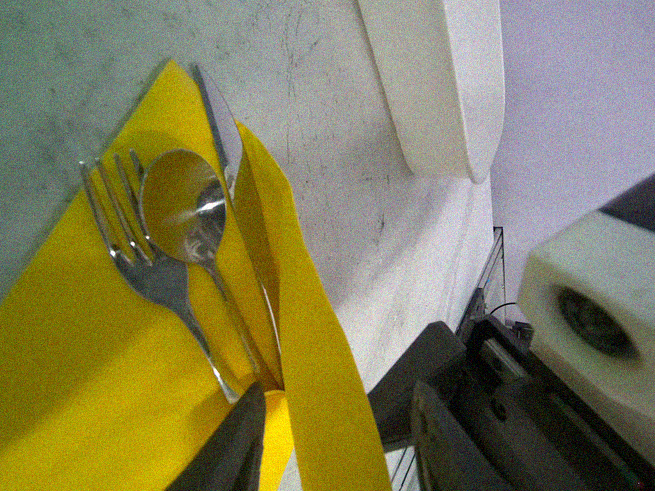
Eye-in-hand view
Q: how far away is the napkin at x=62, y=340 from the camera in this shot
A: 0.100m
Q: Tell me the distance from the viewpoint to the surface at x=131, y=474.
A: 0.118m
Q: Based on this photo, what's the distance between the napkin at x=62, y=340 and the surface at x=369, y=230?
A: 0.189m
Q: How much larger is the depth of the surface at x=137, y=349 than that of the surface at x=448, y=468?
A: 0.051m
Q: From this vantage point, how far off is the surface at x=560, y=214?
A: 0.561m
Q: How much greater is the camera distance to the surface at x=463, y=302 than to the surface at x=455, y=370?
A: 0.327m
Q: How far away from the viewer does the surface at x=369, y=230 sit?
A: 0.234m
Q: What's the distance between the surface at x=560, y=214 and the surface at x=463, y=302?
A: 0.329m
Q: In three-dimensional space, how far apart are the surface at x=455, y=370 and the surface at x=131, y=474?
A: 0.141m
